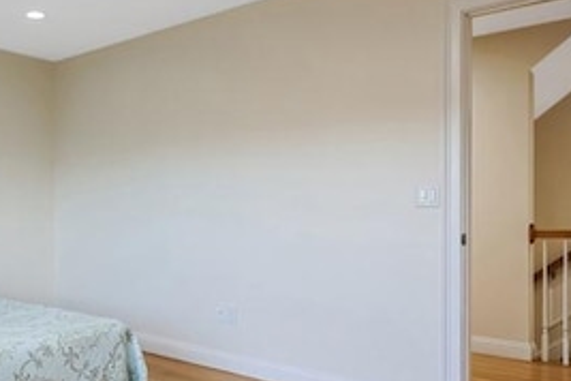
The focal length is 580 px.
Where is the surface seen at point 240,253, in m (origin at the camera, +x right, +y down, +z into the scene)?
(-0.33, 0.43, 3.96)

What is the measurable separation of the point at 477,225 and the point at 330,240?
198 cm

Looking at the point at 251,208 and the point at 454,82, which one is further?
the point at 251,208

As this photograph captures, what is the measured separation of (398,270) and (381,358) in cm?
50

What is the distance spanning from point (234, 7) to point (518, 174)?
2.56 meters

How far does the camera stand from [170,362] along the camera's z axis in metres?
4.12

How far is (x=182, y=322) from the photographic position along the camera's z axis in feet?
13.8

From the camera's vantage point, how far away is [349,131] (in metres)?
3.60

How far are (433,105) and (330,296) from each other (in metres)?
1.19

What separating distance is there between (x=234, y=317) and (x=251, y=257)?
0.44m

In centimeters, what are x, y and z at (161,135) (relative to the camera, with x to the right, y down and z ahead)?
(-96, -41, 435)

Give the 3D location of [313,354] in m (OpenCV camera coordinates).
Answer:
(0.14, 1.00, 3.65)

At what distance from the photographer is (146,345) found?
4368 mm

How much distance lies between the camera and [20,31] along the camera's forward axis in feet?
13.4

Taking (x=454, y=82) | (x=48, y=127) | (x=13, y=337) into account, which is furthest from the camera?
(x=48, y=127)

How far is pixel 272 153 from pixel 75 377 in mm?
1874

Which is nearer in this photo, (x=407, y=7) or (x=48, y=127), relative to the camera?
(x=407, y=7)

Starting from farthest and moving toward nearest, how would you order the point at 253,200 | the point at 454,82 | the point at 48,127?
the point at 48,127, the point at 253,200, the point at 454,82

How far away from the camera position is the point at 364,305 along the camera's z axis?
11.5 ft

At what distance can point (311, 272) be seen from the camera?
368 centimetres

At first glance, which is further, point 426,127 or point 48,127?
point 48,127

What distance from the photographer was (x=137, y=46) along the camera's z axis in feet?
14.7

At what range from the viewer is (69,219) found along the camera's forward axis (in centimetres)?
486
